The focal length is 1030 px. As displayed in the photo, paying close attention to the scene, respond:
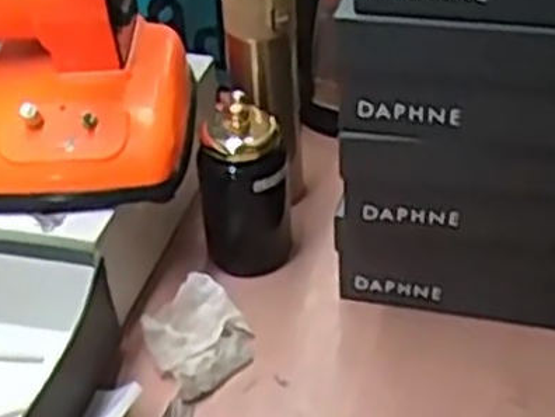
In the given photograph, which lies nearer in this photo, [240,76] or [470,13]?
[470,13]

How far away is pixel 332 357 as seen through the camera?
0.832 m

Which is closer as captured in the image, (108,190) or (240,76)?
(108,190)

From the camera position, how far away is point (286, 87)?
3.041 feet

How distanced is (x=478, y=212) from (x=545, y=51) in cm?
14.1

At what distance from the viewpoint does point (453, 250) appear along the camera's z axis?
0.797 m

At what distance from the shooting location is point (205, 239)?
91.5 centimetres

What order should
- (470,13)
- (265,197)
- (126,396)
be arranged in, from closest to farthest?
1. (470,13)
2. (126,396)
3. (265,197)

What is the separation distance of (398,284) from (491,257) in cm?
9.4

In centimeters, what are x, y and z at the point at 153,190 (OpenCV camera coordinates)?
(-9.8, -1.4, 80.9)

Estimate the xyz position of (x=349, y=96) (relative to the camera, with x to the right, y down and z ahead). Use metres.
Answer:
(0.052, -0.080, 0.735)

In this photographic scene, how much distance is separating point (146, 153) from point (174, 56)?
0.455 feet

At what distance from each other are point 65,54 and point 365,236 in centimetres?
28.4

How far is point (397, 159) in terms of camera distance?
0.751 m

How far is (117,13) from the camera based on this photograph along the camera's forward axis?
32.22 inches

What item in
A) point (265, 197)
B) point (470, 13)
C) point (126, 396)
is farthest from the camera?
point (265, 197)

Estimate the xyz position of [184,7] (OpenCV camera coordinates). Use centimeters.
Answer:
(-10.0, -21.4, 109.1)

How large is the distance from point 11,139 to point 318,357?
0.987 ft

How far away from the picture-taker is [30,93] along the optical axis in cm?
82.2

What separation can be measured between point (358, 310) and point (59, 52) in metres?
0.328

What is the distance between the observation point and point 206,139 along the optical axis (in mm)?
857

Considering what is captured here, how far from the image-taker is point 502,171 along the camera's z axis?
0.732 m
